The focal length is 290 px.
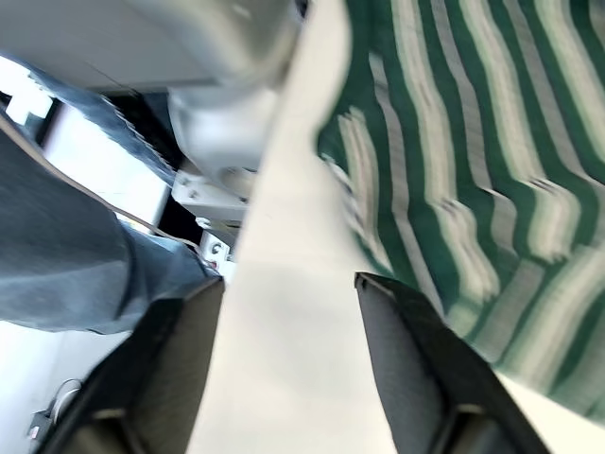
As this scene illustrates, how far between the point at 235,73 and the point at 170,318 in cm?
15.5

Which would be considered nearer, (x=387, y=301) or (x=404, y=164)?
(x=387, y=301)

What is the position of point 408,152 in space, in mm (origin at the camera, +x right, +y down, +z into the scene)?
(61, -53, 163)

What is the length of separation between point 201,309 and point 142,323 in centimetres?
1.5

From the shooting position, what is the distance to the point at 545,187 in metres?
0.14

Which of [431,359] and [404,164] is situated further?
[404,164]

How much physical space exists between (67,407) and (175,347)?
0.82 inches

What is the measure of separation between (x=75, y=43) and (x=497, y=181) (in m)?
0.24

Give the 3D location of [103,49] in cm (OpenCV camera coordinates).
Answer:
(-11.2, -11.2, 16.2)

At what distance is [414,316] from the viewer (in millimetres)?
67

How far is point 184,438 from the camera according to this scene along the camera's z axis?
6.9 cm

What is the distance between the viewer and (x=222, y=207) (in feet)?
1.04

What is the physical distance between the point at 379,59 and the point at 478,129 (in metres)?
0.08

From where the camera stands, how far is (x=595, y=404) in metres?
0.12

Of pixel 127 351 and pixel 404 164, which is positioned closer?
pixel 127 351

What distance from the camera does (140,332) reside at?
0.06 meters

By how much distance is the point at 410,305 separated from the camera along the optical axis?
0.07 meters

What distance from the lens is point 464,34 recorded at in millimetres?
179

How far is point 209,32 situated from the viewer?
14.4cm

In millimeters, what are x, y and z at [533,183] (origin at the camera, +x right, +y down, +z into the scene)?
(117, -31, 144)

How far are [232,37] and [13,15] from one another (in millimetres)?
115
